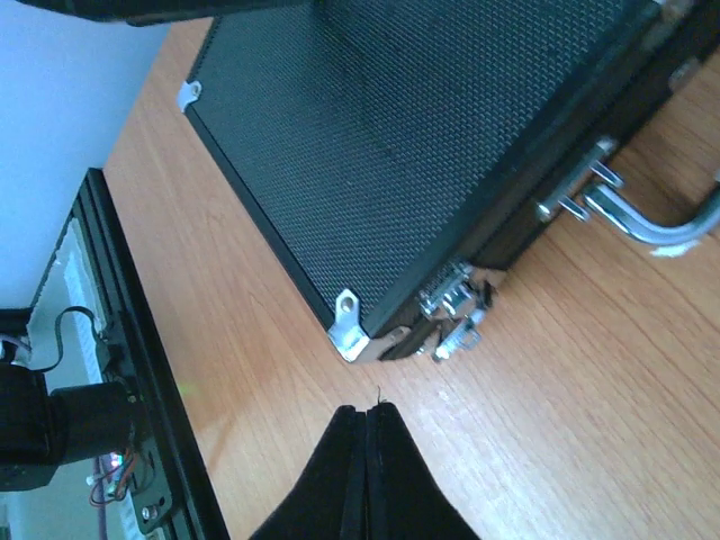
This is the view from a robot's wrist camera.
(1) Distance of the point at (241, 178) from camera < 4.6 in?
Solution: No
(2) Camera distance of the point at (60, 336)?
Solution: About 55.6 cm
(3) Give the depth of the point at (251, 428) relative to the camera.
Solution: About 30.1 cm
